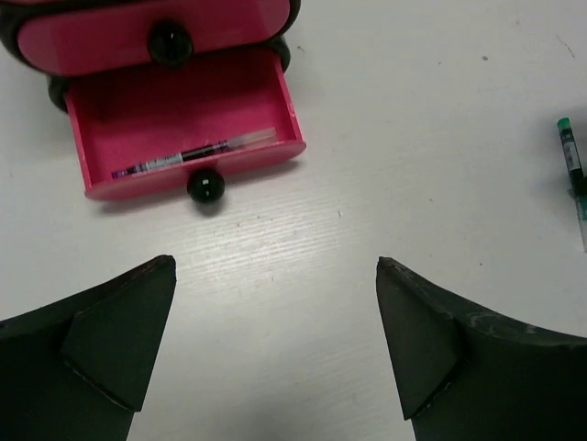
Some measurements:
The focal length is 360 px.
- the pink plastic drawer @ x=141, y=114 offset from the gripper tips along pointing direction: 7.6 inches
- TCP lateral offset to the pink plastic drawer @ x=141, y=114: left 4.9 inches
